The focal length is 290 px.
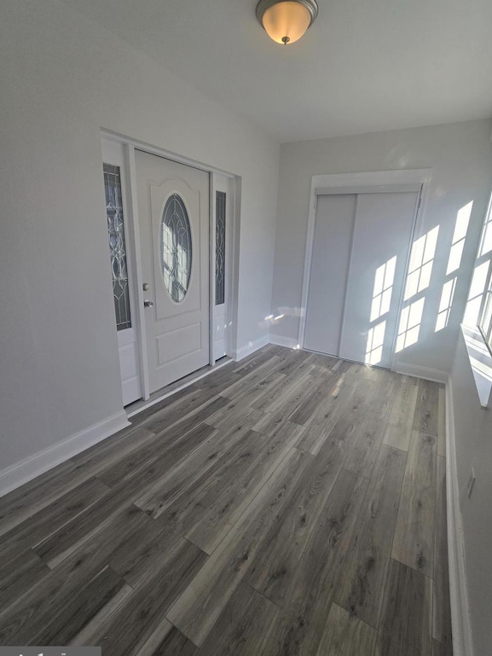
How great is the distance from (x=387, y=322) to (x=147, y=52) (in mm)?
3296

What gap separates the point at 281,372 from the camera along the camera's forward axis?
133 inches

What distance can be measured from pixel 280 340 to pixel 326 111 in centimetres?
271

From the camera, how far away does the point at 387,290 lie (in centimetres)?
333

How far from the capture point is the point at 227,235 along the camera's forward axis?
3.25m

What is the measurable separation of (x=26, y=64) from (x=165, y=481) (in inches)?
94.7

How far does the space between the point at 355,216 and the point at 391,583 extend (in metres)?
3.26

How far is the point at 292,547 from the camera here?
148cm

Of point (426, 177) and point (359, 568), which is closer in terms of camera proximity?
point (359, 568)

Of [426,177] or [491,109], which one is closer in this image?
[491,109]

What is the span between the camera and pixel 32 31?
58.3 inches

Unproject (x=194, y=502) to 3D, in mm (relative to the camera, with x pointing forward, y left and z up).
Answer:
(1725, 292, -1004)

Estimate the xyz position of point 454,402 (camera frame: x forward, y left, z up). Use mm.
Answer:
(2438, -1787, -628)

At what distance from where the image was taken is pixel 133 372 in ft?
8.49

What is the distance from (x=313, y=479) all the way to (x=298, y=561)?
53cm

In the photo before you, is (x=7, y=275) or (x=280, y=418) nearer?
(x=7, y=275)

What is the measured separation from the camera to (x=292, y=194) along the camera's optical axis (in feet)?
12.1

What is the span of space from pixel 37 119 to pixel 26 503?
2107 millimetres

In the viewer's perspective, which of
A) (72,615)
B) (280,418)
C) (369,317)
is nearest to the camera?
(72,615)

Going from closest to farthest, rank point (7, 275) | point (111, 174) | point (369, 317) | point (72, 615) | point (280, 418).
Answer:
point (72, 615) < point (7, 275) < point (111, 174) < point (280, 418) < point (369, 317)

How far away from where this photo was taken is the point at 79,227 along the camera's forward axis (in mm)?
1850

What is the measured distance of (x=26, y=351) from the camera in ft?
5.70

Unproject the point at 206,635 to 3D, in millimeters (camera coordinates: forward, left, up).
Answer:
(1146, 146, -1171)
